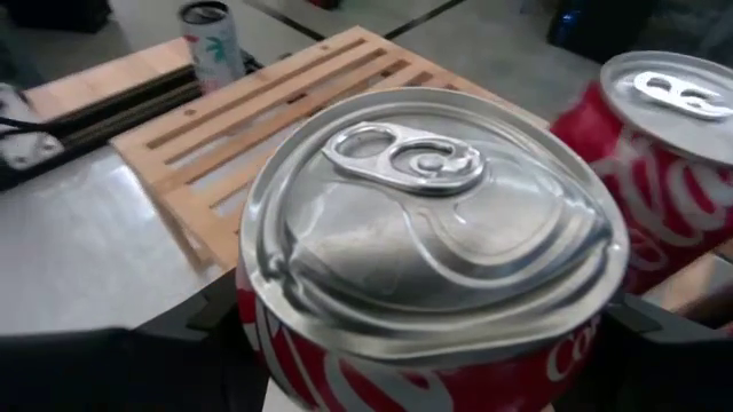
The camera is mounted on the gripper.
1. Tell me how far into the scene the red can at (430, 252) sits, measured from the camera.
2.5 inches.
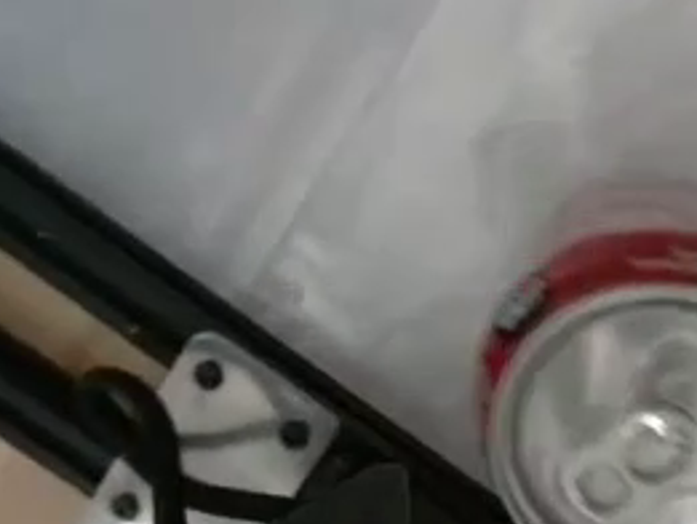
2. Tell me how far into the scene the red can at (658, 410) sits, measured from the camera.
7.3 inches.
